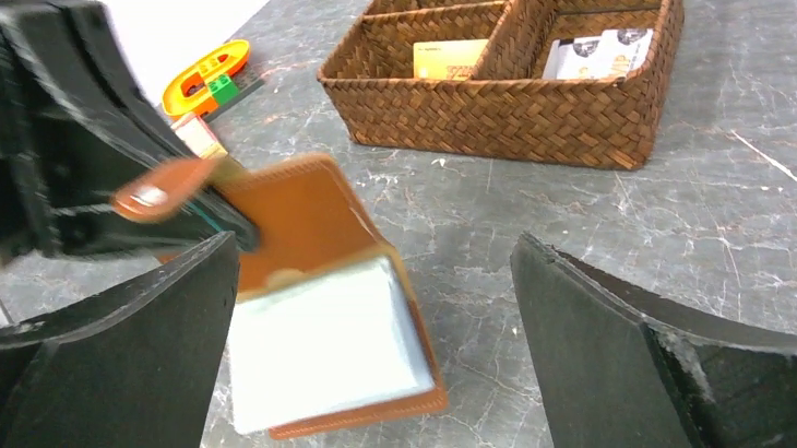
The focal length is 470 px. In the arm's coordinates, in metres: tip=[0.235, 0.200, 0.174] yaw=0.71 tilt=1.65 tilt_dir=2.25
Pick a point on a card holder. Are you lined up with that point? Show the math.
Card holder: at (296, 199)
Spot straight below the gripper: (490, 410)
Gap right in the image ≈ -0.040 m
Gap up in the image ≈ 0.041 m
Image right, in the arm's axes = (cos(yaw), sin(yaw)) = (cos(0.71), sin(0.71)) = (0.758, 0.652)
Image up, in the arm's axes = (-sin(yaw), cos(yaw)) = (-0.652, 0.758)
Move = gap right * image right + gap up * image up = -0.040 * (0.758, 0.652) + 0.041 * (-0.652, 0.758) = (-0.057, 0.005) m
Goal = tip + move = (0.235, 0.200) + (-0.057, 0.005) = (0.178, 0.205) m
Length of the move = sqrt((-0.057)^2 + 0.005^2) = 0.057 m
Lined up (within 0.02 m)? 0.057 >= 0.02, so no
